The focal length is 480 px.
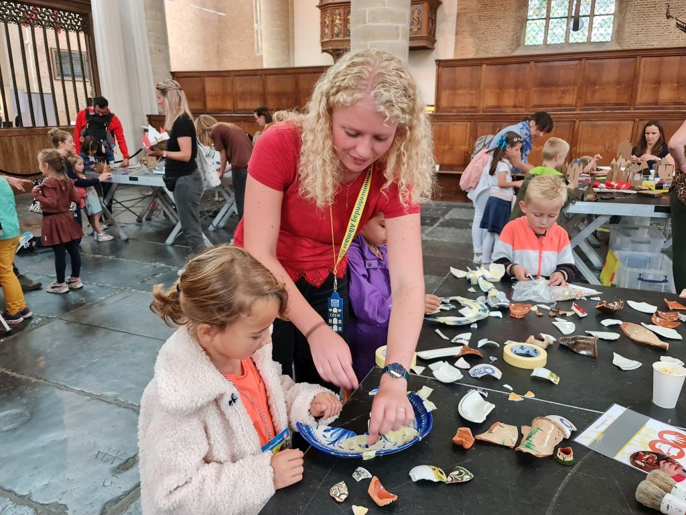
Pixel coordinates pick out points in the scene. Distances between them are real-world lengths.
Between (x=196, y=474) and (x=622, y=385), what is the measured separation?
117cm

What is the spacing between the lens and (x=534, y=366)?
148 centimetres

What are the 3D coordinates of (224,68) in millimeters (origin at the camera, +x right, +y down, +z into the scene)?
(-4560, -7258, 18453)

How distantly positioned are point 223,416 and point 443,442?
1.72 feet

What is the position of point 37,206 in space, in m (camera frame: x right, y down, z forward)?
(-2.90, -0.48, 4.56)

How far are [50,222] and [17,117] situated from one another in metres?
7.07

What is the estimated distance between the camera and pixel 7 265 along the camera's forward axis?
3.80 metres

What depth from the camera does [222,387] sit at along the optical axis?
1.09 metres

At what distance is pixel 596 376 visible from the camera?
1.43 meters

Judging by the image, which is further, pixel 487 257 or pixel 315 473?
pixel 487 257

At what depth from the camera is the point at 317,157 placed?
55.4 inches

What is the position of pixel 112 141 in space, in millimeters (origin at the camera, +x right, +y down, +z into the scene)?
(-3395, -1710, 7078)

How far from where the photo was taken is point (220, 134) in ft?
20.4

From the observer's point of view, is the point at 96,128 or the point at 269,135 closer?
the point at 269,135

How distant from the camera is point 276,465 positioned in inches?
41.1

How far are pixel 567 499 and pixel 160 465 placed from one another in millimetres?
837

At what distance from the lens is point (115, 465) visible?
7.39 feet

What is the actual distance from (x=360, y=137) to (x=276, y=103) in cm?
1067

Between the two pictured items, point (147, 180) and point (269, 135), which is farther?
point (147, 180)

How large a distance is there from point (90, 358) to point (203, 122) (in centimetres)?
411

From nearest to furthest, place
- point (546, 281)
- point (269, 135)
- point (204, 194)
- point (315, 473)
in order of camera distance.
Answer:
1. point (315, 473)
2. point (269, 135)
3. point (546, 281)
4. point (204, 194)

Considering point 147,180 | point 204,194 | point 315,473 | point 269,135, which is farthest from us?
point 204,194

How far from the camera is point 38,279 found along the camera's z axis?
4.91 metres
